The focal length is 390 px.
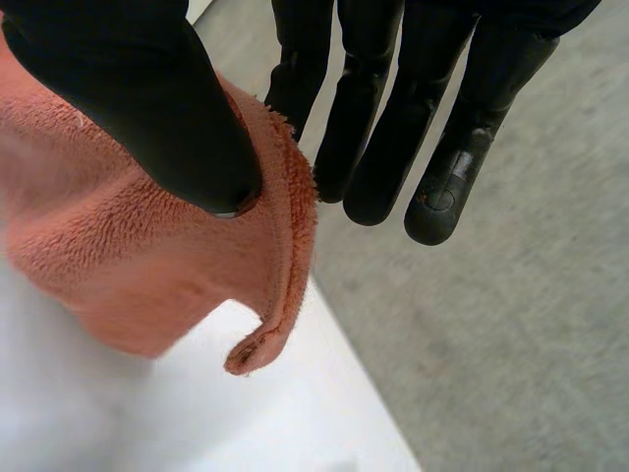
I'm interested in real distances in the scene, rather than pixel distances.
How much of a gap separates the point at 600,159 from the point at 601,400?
0.377 metres

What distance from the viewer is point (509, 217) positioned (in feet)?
2.168

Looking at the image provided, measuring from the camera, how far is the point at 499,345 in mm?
669

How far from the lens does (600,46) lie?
598mm

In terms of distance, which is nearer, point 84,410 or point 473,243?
point 84,410

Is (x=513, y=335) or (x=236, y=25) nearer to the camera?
(x=513, y=335)

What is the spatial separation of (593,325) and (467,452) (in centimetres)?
31.2

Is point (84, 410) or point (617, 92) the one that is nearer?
point (84, 410)

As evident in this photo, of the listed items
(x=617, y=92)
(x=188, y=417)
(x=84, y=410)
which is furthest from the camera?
(x=617, y=92)

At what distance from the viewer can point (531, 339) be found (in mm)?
646

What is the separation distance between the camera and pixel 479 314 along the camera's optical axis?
26.96 inches

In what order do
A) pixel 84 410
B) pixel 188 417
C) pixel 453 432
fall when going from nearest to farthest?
pixel 84 410
pixel 188 417
pixel 453 432

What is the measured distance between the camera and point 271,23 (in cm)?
89.4

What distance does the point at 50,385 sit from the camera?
34.2cm

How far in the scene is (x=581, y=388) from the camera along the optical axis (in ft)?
2.010

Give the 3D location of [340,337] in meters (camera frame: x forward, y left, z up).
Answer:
(0.787, -0.060, -0.213)

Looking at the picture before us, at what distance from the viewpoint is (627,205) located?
1.915 feet

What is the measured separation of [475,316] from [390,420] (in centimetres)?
26.3

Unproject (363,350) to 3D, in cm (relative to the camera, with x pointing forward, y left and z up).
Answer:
(79.0, -10.6, -24.0)

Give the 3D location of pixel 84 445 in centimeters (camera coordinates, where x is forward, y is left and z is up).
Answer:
(33.5, 19.8, -18.6)

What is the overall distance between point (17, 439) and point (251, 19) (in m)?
0.920

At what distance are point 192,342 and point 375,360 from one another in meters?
0.421

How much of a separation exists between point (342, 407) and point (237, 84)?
758mm
